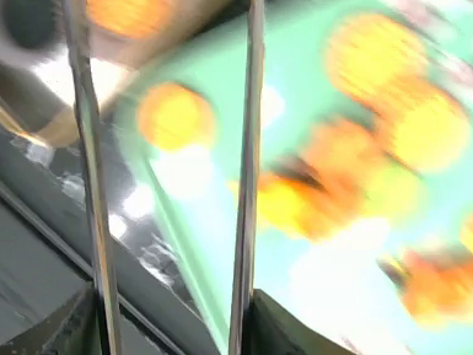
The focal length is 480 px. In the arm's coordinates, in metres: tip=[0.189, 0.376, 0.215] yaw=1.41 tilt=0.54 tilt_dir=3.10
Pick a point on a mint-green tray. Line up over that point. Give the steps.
Mint-green tray: pixel (331, 284)
Where the gripper would land: (197, 169)
Offset right in the image: about 0.100 m
Offset up in the image: about -0.087 m
Image right, in the arm's axes = (cos(yaw), sin(yaw)) = (cos(1.41), sin(1.41)) = (0.160, 0.987)
Image up, in the arm's axes = (-sin(yaw), cos(yaw)) = (-0.987, 0.160)
Move = offset right * image right + offset up * image up = 0.100 * (0.160, 0.987) + (-0.087) * (-0.987, 0.160) = (0.102, 0.085) m
Target = tip + move = (0.189, 0.376) + (0.102, 0.085) = (0.291, 0.461) m
Distance to move = sqrt(0.102^2 + 0.085^2) = 0.133 m
Lined up before the move (within 0.02 m)? 0.133 >= 0.02, so no
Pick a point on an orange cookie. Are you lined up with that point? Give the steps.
Orange cookie: pixel (372, 50)
Where the gripper would land: (197, 169)
Offset right in the image: about 0.105 m
Offset up in the image: about 0.076 m
Image right, in the arm's axes = (cos(yaw), sin(yaw)) = (cos(1.41), sin(1.41)) = (0.160, 0.987)
Image up, in the arm's axes = (-sin(yaw), cos(yaw)) = (-0.987, 0.160)
Move = offset right * image right + offset up * image up = 0.105 * (0.160, 0.987) + 0.076 * (-0.987, 0.160) = (-0.058, 0.116) m
Target = tip + move = (0.189, 0.376) + (-0.058, 0.116) = (0.131, 0.492) m
Distance to move = sqrt((-0.058)^2 + 0.116^2) = 0.130 m
Lined up (within 0.02 m)? 0.130 >= 0.02, so no
